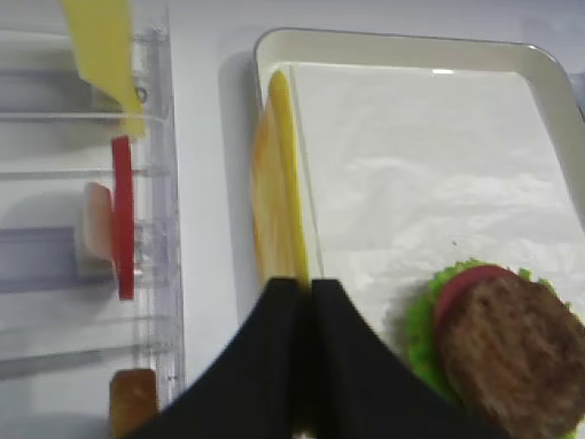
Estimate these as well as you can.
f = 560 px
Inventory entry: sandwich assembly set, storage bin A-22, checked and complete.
What's the distance from my viewpoint to the tomato slice seen at (121, 217), in mm? Roughly is fine.
=> about 254 mm
How far is the tomato slice seen at (121, 217) from the tray seen at (391, 39), in mm? Roughly is fine.
=> about 251 mm
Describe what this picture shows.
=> A dark gripper is at a thin yellow slice between a slotted rack of food pieces and a tray with a partly stacked sandwich filling.
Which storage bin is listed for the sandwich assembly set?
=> Bin A-22
Compare the tray seen at (391, 39) with pixel (23, 355): which one is closer to the camera?
=> pixel (23, 355)
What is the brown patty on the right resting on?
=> It rests on a red, round piece and green leafy pieces in a white tray.
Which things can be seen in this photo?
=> There is a pale slotted rack holding food pieces, a thin yellow slice, a white tray, and a brown patty with something red and green leafy pieces under it.
